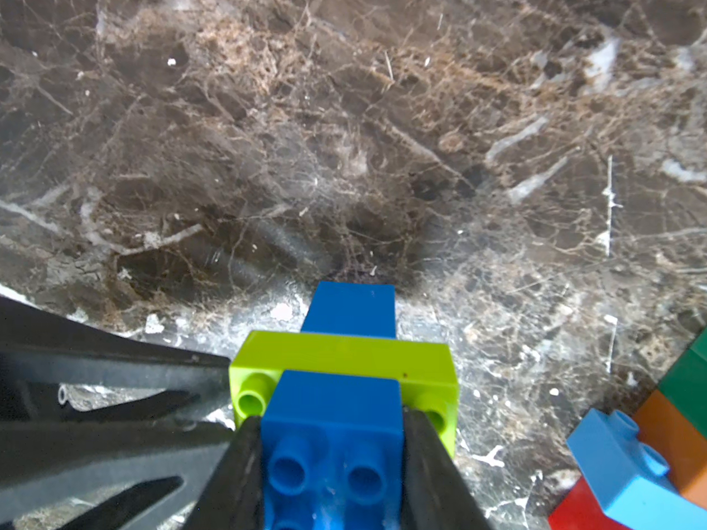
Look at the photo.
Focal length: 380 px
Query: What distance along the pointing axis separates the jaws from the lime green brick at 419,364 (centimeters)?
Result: 1.6cm
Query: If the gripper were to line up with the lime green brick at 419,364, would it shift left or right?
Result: right
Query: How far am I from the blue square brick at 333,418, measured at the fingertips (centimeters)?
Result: 1.3cm
